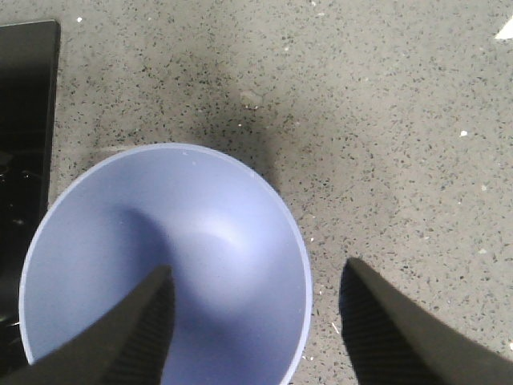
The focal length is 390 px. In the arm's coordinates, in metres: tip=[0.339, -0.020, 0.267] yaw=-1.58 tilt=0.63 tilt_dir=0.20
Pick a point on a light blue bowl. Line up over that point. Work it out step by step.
Light blue bowl: at (184, 206)
Going straight down, the gripper lands at: (288, 288)
Offset right in the picture ≈ -0.069 m
Offset up in the picture ≈ 0.054 m
Picture right, in the arm's axes = (cos(yaw), sin(yaw)) = (cos(-1.58), sin(-1.58)) = (-0.009, -1.000)
Picture up, in the arm's axes = (-sin(yaw), cos(yaw)) = (1.000, -0.009)
Move = offset right × picture right + offset up × picture up = -0.069 × (-0.009, -1.000) + 0.054 × (1.000, -0.009) = (0.055, 0.069) m
Goal = tip + move = (0.339, -0.020) + (0.055, 0.069) = (0.394, 0.049) m
Length of the move = √(0.055² + 0.069²) = 0.088 m
Lined up to begin with (within 0.02 m)? 0.088 ≥ 0.02, so no
